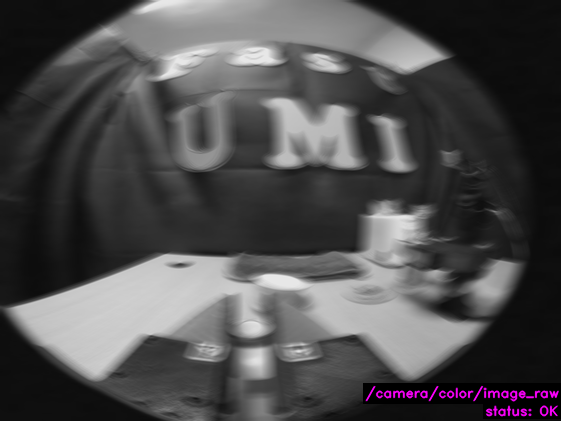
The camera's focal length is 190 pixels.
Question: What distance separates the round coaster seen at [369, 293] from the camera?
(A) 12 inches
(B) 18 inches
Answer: A

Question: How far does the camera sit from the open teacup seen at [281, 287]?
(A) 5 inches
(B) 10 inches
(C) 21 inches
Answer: B

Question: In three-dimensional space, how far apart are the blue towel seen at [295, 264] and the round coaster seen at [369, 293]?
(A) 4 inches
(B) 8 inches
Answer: B

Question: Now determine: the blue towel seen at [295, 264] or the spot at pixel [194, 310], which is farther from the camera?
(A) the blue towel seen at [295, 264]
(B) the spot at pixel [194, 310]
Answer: A

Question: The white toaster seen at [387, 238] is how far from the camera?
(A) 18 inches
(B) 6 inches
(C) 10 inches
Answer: A

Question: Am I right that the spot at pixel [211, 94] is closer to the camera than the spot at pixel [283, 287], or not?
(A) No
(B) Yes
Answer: A

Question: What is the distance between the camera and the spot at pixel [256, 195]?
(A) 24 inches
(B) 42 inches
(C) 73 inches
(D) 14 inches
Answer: A

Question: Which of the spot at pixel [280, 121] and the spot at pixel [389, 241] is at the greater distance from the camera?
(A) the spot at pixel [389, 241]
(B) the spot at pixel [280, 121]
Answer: B

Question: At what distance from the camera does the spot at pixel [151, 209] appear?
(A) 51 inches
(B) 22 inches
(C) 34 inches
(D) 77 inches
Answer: B

